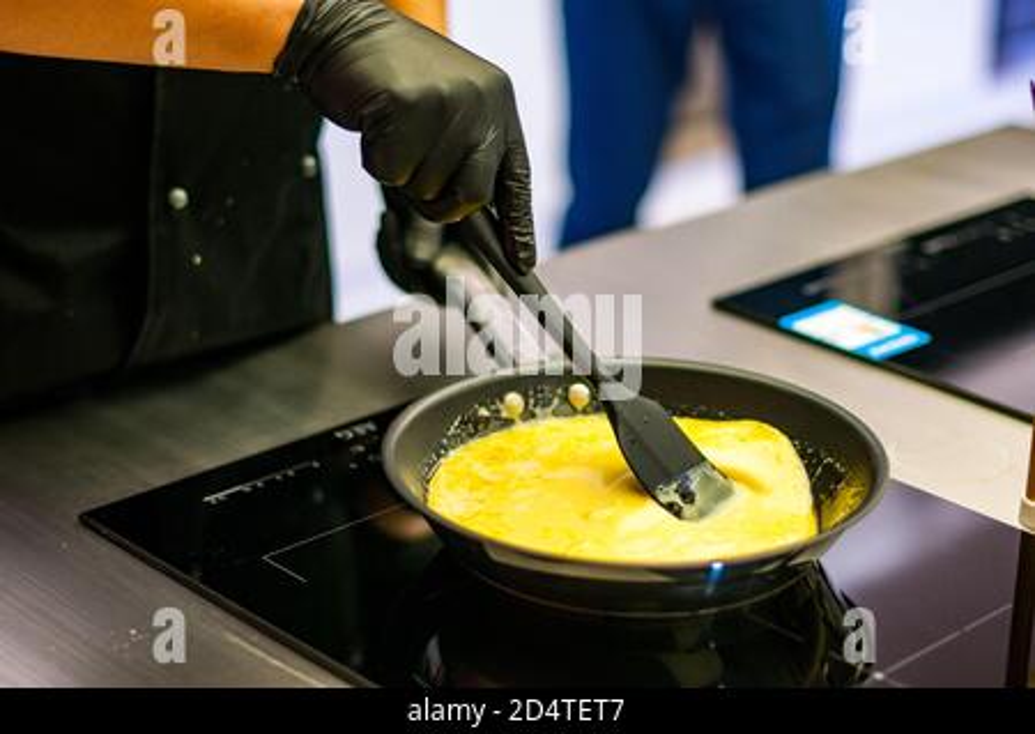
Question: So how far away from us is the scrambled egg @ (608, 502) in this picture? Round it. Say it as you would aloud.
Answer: Five feet.

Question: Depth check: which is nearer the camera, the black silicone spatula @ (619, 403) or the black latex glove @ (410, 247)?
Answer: The black silicone spatula.

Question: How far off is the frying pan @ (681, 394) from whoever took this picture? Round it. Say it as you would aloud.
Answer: Five feet.

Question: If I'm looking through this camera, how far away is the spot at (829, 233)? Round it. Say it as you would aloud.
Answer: Six feet.

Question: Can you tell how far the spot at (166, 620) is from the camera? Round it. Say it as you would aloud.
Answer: Four feet.

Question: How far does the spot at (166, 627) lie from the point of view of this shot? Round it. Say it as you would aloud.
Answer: Four feet.

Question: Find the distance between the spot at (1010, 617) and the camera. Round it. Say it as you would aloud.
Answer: Four feet.

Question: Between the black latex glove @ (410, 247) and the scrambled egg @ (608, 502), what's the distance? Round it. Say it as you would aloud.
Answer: One foot.

